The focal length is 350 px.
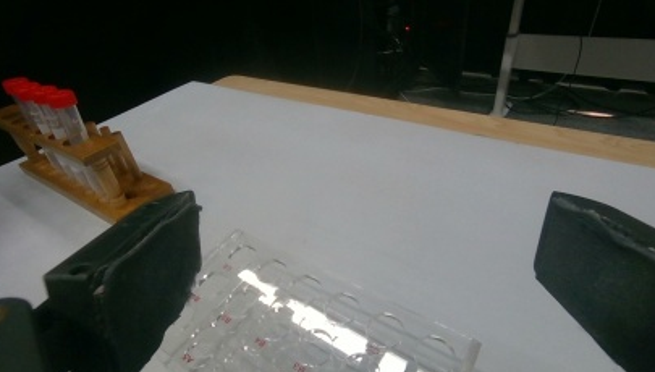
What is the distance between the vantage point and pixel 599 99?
170.2 cm

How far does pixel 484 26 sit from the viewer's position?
1908 mm

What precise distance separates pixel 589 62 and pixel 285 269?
1723 mm

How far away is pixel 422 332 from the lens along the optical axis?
0.162 m

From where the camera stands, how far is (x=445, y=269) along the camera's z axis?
0.274 metres

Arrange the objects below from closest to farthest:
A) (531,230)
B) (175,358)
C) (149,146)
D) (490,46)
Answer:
(175,358), (531,230), (149,146), (490,46)

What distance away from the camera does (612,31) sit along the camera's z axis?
1.507 metres

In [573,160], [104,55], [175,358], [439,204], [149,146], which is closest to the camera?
[175,358]

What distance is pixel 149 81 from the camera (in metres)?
1.267

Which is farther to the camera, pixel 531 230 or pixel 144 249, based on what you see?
pixel 531 230

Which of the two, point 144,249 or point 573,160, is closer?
point 144,249

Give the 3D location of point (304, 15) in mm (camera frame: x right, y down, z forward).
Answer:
(-98, -746, 1532)

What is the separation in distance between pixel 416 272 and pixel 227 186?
229 mm

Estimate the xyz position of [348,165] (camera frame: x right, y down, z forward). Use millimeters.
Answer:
(24, -23, 403)

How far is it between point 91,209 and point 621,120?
6.474 feet

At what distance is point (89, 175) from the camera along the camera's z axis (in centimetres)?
34.7

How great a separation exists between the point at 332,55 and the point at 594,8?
1.137 meters

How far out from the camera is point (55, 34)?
99.1 centimetres

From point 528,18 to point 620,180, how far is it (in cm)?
159.6

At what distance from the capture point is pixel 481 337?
0.227m

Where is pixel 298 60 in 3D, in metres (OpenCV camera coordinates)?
(-0.138, -0.597, 1.672)

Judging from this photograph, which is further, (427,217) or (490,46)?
(490,46)

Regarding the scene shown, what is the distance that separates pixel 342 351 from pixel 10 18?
1.213 metres
